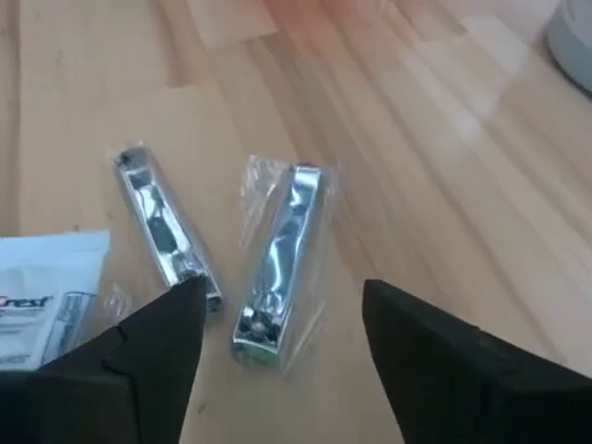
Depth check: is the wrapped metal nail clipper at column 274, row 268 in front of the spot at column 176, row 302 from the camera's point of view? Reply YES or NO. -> NO
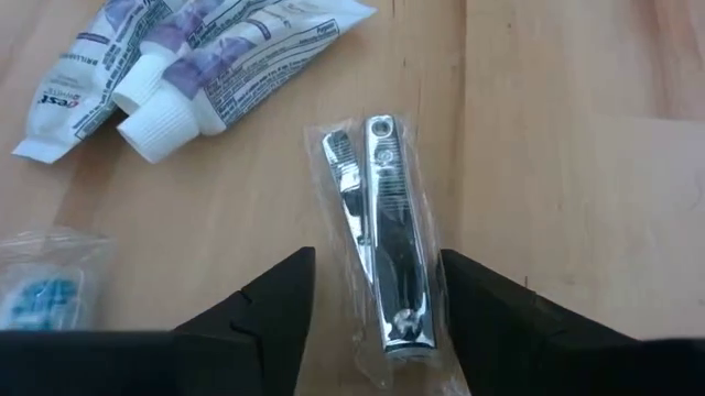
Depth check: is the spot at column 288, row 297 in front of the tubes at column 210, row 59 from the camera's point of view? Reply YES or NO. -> YES
